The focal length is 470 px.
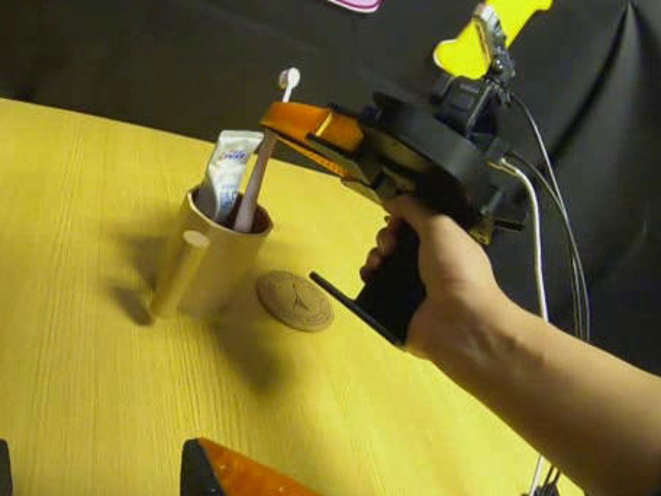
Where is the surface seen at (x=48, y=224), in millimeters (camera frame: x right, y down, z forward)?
(-266, -27, 382)

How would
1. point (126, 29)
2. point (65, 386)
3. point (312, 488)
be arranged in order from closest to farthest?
1. point (65, 386)
2. point (312, 488)
3. point (126, 29)

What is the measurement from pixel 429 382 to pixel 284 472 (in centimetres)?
24.0

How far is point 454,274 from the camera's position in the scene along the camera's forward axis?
10.17 inches

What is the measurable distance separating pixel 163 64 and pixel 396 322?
533 mm

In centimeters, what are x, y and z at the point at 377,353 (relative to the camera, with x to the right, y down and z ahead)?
(5.7, 12.3, 49.1)

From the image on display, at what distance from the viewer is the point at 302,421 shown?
36.0 centimetres

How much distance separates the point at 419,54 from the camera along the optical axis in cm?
71.7

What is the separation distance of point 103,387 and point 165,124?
1.705ft

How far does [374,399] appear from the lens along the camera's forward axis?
431 mm

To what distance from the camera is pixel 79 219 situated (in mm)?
410

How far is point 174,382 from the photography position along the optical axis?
321 mm

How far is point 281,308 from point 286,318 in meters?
0.015

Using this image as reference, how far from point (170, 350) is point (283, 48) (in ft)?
1.695

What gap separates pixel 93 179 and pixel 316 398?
371 millimetres

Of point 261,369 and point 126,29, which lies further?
point 126,29

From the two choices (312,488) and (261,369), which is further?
(261,369)

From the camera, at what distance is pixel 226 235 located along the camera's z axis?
0.350 meters

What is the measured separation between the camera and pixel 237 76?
643mm

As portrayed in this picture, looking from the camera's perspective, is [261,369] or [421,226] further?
[261,369]

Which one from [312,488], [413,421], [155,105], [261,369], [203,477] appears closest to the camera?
[203,477]

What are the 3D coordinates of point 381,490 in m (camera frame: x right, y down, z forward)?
(0.067, 0.218, 0.341)

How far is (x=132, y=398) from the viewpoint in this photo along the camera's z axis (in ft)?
0.944
